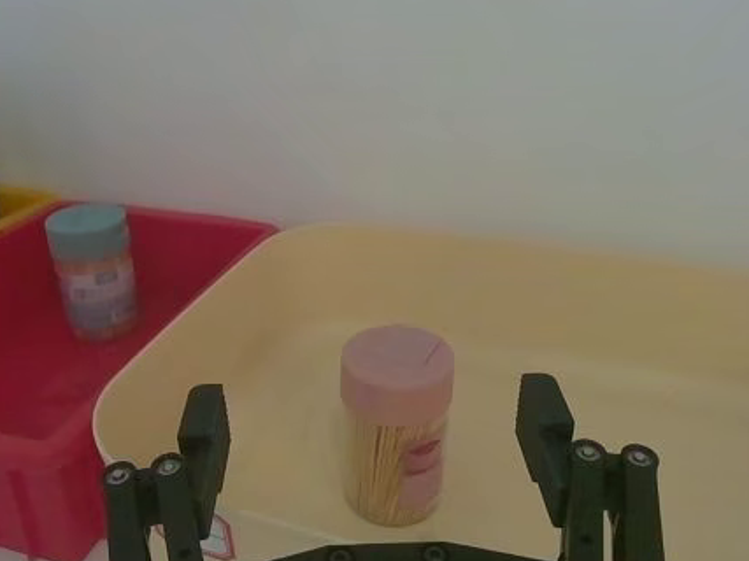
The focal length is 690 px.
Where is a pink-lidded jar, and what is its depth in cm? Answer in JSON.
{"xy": [399, 367], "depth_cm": 29.6}
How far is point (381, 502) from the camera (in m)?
0.31
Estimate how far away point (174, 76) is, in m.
0.46
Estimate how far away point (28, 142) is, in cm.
51.9
